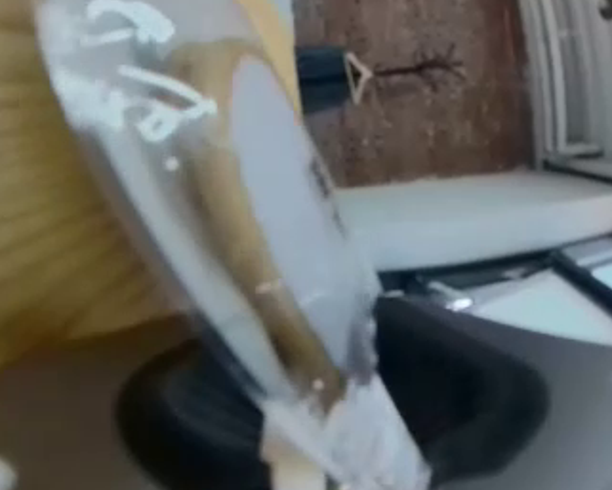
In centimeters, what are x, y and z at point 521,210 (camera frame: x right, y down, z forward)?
(118.3, -12.4, 134.6)

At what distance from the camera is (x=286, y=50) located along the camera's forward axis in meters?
0.35

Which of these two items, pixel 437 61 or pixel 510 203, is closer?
pixel 510 203

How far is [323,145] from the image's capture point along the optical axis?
2425 millimetres

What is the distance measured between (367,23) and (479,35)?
1069mm

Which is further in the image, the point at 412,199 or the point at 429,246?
the point at 412,199

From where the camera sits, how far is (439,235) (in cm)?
143.1

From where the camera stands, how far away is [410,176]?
2.43 m

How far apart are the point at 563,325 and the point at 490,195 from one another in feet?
3.18

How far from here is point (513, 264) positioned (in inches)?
55.22

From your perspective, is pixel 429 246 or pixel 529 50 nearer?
pixel 429 246

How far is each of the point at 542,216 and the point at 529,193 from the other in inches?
15.04

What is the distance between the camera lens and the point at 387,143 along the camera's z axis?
234.0 centimetres

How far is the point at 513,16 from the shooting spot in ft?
5.48

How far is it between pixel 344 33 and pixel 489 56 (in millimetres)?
1376

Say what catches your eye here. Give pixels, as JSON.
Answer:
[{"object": "bag", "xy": [126, 48]}]

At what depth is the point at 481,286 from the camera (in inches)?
58.42

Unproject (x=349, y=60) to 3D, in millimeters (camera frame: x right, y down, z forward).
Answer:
(325, -1374, 1819)
